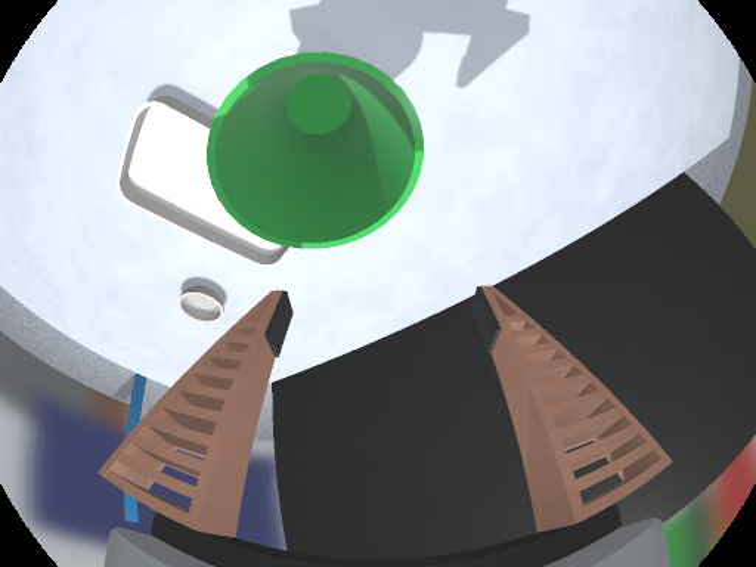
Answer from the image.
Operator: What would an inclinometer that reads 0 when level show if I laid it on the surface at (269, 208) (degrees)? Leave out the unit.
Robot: 84
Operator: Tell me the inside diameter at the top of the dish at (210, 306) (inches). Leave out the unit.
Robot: 2.0
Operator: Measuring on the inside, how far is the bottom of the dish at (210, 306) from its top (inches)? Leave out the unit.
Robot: 0.5
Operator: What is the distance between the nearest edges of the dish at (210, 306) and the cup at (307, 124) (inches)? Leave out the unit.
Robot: 7.3
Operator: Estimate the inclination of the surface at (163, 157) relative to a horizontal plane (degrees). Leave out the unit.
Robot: 0
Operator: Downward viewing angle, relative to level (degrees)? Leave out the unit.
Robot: 40
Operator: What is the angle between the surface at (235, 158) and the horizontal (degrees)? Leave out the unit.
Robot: 84
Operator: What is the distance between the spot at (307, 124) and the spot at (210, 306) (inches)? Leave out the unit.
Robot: 9.2
